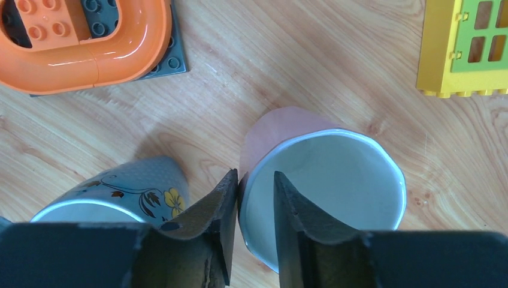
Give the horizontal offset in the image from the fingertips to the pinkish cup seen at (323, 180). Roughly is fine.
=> It's 48 mm to the right.
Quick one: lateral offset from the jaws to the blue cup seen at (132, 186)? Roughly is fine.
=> That's 73 mm to the left.
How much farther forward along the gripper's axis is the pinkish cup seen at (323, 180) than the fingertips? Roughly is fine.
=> Around 19 mm forward.
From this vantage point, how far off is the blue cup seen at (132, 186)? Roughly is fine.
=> I'd estimate 151 mm.
